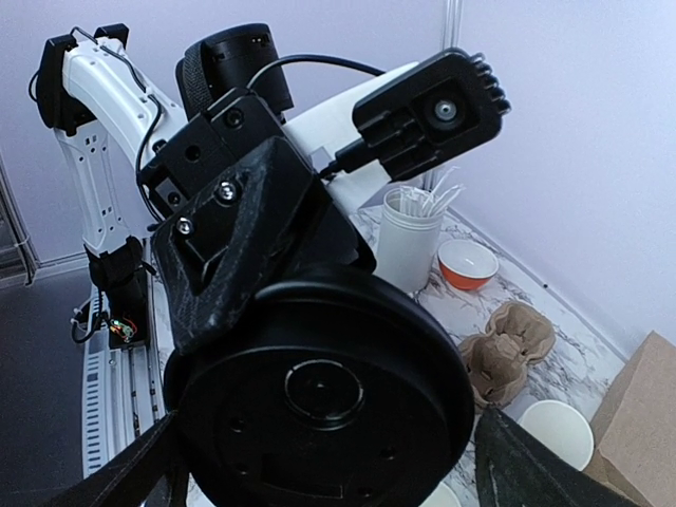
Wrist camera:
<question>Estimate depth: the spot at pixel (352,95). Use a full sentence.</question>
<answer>Seen from the camera, the spot at pixel (352,95) lies at a depth of 14.4cm.</answer>
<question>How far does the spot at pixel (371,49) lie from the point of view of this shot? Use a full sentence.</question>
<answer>The spot at pixel (371,49) has a depth from the camera of 72.2cm.</answer>
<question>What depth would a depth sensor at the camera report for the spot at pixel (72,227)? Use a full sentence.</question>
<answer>The spot at pixel (72,227) appears at a camera distance of 64.8cm.</answer>
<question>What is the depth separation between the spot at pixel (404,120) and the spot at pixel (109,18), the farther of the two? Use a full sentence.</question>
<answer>The spot at pixel (109,18) is more remote from the camera than the spot at pixel (404,120) by 34.5cm.</answer>
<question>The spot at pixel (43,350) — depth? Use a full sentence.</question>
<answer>The z-distance from the camera to the spot at pixel (43,350) is 46.7cm.</answer>
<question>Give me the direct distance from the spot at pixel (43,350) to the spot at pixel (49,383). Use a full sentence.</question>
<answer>From the spot at pixel (43,350) to the spot at pixel (49,383) it is 7.9cm.</answer>
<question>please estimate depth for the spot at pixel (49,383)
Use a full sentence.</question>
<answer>The spot at pixel (49,383) is at a depth of 41.9cm.</answer>
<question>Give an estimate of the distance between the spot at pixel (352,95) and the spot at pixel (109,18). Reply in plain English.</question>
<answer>Straight-line distance, the spot at pixel (352,95) to the spot at pixel (109,18): 61.5cm.</answer>
